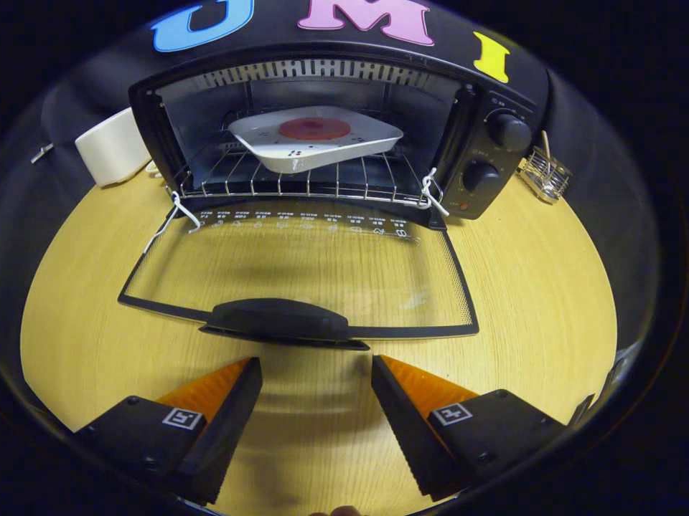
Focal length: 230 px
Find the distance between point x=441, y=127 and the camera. 15.7 cm
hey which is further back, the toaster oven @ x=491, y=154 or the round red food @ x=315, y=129 the round red food
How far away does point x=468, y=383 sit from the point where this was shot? 14.7 cm
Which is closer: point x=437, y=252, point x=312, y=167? point x=312, y=167
